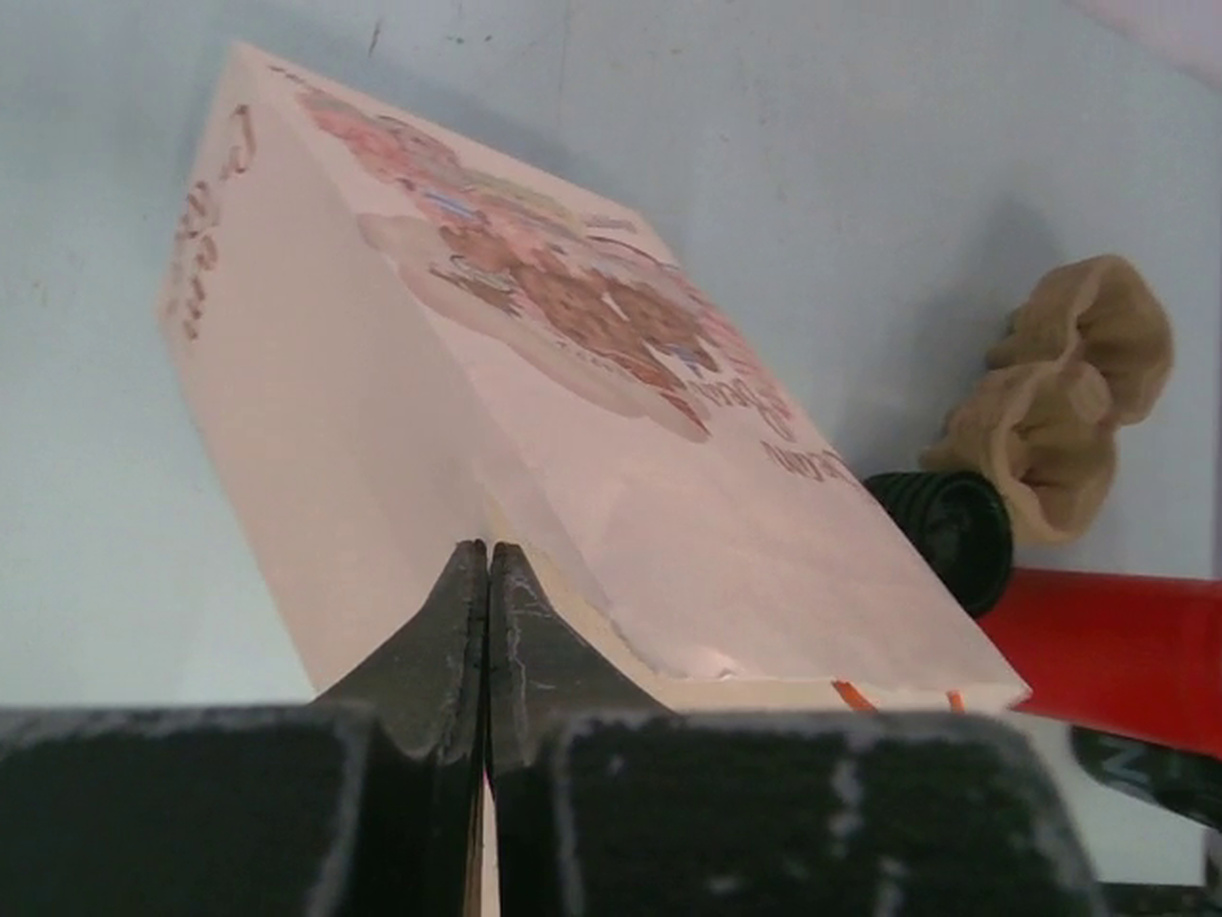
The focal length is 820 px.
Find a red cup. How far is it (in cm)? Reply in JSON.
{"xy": [1110, 639], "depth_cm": 50.3}
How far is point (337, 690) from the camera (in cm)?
8.1
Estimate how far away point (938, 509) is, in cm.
50.3
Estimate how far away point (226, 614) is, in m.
0.398
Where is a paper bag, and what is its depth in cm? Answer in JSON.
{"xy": [468, 373], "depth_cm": 15.8}
